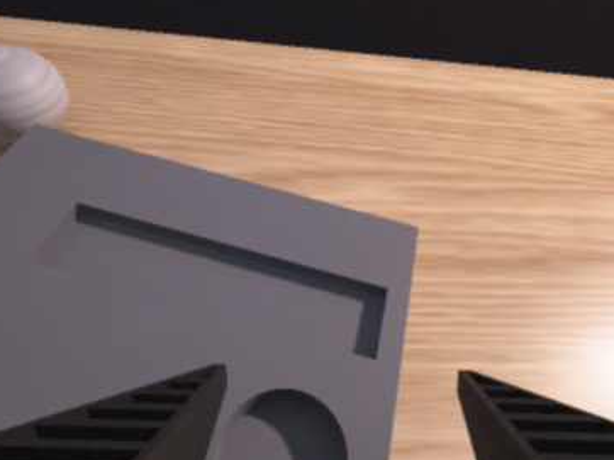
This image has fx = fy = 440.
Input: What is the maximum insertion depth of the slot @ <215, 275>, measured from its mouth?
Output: approx. 0.7 centimeters
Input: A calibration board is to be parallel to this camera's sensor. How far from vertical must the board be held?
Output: approx. 54°
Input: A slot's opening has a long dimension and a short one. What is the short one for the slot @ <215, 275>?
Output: approx. 2.7 centimeters
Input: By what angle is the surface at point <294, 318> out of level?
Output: approx. 0°
